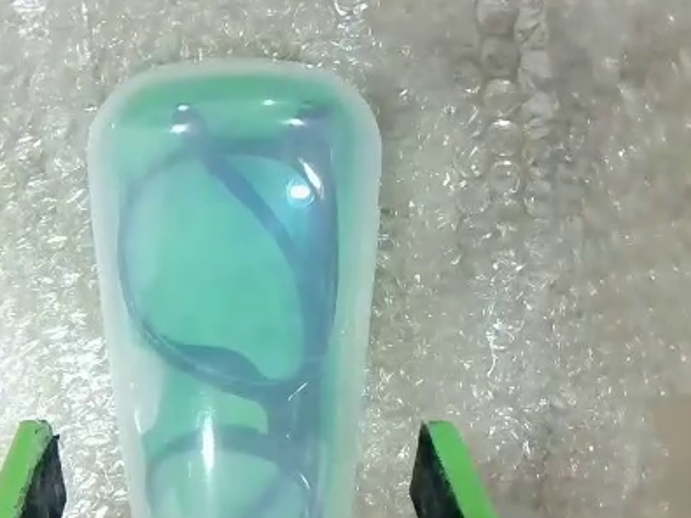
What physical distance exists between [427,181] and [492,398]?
0.234ft

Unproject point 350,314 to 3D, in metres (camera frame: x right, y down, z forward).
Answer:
(0.001, 0.013, 0.146)

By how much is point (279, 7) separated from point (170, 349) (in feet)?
0.269

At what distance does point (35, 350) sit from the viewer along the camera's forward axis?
0.157 meters

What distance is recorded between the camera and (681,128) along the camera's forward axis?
0.111m

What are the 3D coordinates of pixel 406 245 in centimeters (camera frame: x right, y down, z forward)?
(1.5, -0.3, 15.9)

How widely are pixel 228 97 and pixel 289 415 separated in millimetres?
76

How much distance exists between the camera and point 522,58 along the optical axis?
142mm

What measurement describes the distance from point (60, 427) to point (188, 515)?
46mm

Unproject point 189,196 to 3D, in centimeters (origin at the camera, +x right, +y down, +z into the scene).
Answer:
(-3.3, -1.3, 13.1)

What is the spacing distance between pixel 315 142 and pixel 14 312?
93 mm

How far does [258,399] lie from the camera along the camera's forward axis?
0.482 ft

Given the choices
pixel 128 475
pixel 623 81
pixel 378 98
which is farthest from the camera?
pixel 128 475

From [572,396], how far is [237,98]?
12.1cm

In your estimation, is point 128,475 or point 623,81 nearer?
point 623,81

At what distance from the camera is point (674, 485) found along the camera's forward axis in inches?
5.36

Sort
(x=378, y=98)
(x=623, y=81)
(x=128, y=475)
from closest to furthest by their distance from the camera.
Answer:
1. (x=623, y=81)
2. (x=378, y=98)
3. (x=128, y=475)

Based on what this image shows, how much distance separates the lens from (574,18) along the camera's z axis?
0.130 m

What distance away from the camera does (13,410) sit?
16.3 cm

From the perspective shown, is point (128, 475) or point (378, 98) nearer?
point (378, 98)

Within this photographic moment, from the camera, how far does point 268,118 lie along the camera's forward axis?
4.95 inches

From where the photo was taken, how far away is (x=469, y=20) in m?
0.140
